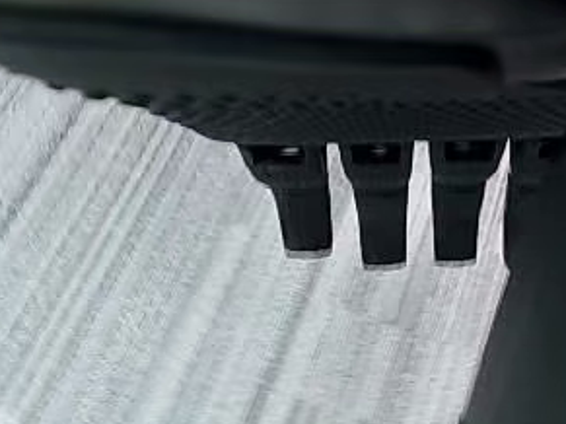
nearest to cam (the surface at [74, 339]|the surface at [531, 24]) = The surface at [531, 24]
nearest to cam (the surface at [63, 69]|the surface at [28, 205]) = The surface at [63, 69]
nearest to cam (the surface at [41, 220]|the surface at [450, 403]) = The surface at [450, 403]
